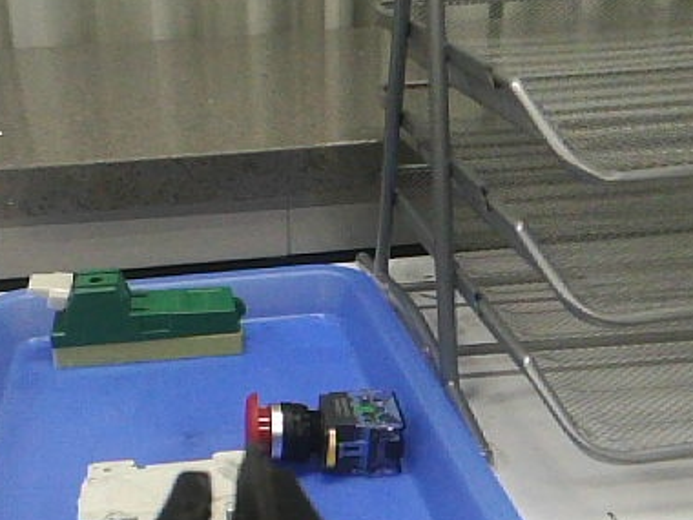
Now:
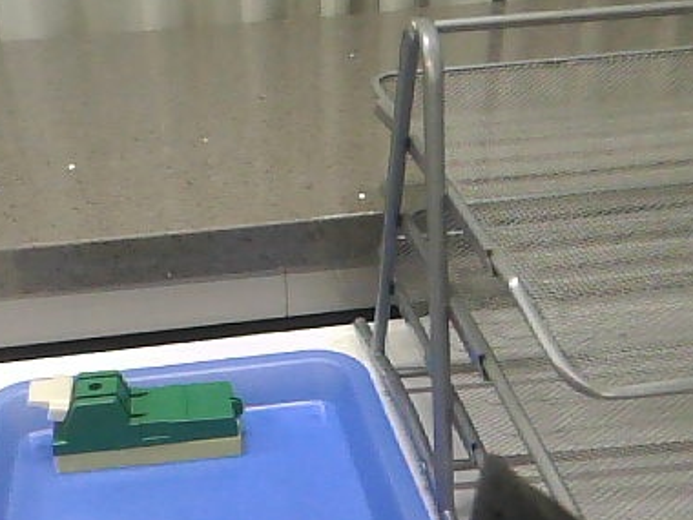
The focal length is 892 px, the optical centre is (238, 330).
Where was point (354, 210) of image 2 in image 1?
[356, 139]
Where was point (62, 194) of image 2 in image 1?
[69, 135]
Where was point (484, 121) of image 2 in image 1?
[487, 45]
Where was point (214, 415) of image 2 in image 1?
[215, 308]
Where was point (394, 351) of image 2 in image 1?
[398, 275]
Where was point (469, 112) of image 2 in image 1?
[468, 34]
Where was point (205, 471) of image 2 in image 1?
[205, 366]
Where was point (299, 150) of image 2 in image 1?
[302, 105]
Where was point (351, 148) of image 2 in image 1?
[353, 103]
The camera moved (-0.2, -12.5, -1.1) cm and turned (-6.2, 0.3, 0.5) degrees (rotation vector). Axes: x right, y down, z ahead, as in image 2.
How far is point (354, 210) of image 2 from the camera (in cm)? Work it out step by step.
In image 1: (356, 139)
Lens distortion: small
With the camera's turn undone = (356, 139) rotated by (6.2, -0.3, -0.5) degrees = (353, 34)
Parallax in y = 34 - 210 = -176 px
Pixels from centre = 34 - 330 = -296 px
Depth = (focal length × move down - pixels from centre × move ahead) / parallax = (892 × (-12.5) - (-296) × (-1.1)) / (-176) = (-11150 - 325.6) / (-176) = -11475.6 / (-176) = 65.2 cm
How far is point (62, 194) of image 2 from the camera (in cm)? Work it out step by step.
In image 1: (69, 135)
Lens distortion: small
With the camera's turn undone = (69, 135) rotated by (6.2, -0.3, -0.5) degrees = (57, 32)
Parallax in y = 32 - 194 = -162 px
Pixels from centre = 32 - 330 = -298 px
Depth = (focal length × move down - pixels from centre × move ahead) / parallax = (892 × (-12.5) - (-298) × (-1.1)) / (-162) = (-11150 - 327.8) / (-162) = -11477.8 / (-162) = 70.9 cm
